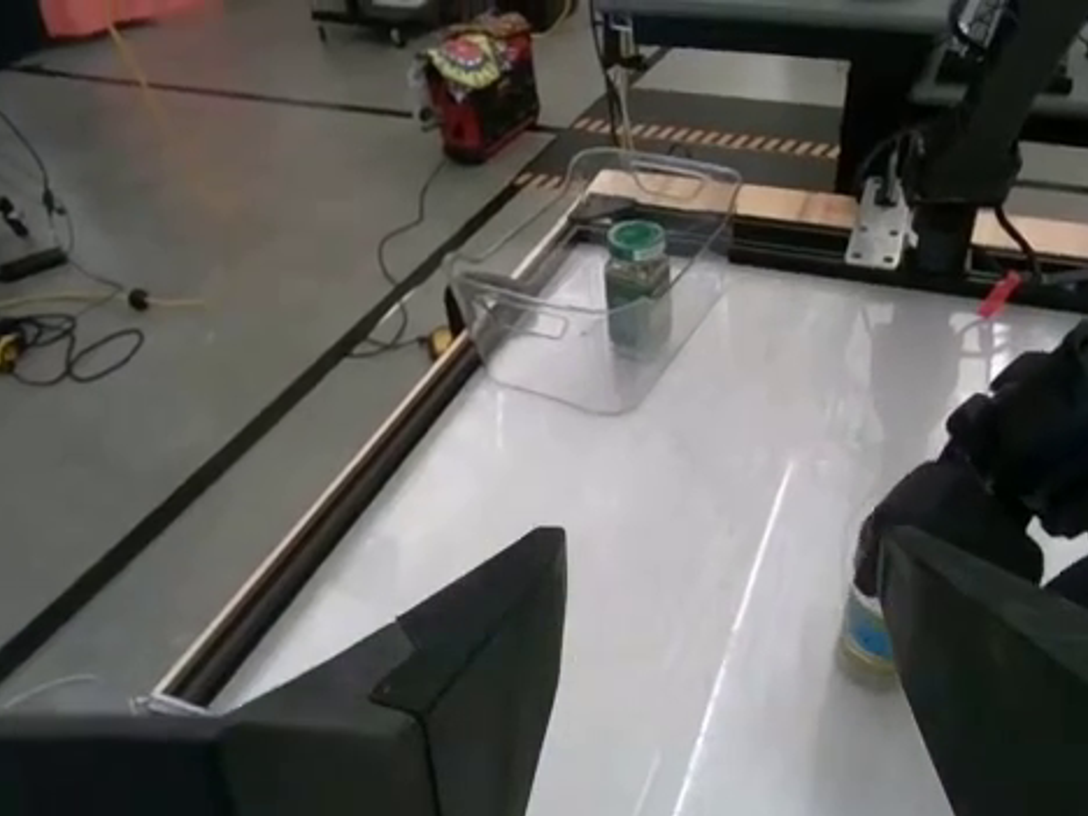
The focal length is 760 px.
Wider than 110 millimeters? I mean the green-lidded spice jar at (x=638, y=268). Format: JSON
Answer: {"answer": false}
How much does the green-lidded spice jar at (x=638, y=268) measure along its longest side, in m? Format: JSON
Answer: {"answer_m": 0.11}
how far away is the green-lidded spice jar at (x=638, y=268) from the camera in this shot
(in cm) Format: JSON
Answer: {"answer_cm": 59}
